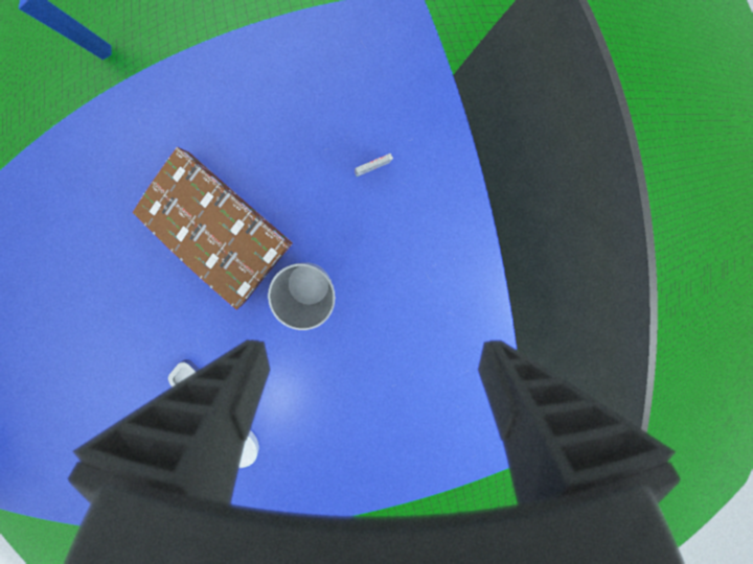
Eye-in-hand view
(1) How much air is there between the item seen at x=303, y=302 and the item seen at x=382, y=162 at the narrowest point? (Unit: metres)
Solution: 0.13 meters
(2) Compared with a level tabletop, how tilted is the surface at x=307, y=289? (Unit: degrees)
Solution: 0°
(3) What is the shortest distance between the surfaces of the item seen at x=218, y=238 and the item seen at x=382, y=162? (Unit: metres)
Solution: 0.13 meters
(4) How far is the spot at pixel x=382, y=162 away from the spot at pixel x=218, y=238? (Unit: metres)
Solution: 0.24 meters
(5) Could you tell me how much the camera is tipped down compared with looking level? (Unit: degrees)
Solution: 79°
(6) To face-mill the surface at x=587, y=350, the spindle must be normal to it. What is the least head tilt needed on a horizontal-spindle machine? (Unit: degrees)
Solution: 0°
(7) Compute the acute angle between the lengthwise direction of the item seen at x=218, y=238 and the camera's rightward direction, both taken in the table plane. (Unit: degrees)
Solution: 42°
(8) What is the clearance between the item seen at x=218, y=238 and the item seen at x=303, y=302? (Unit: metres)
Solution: 0.02 meters
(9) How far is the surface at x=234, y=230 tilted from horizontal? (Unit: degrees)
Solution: 0°
